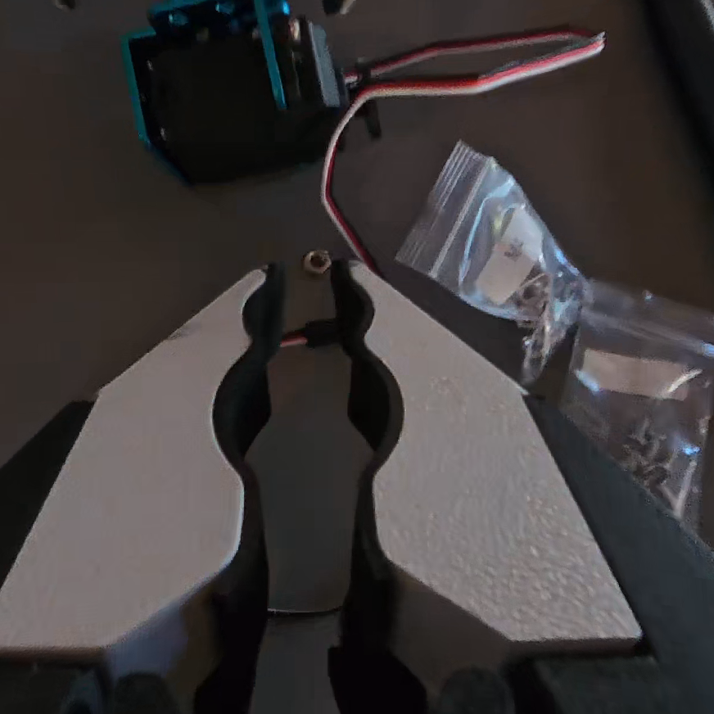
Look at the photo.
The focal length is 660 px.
distance from camera to pixel (311, 268)? Give it in metres. No need to be exact.
Answer: 0.18
distance from camera to pixel (662, 314)? Give it in metres. No need to be exact.
Answer: 0.19
distance from camera to pixel (105, 526)? Give it in metres. No need to be exact.
Answer: 0.08
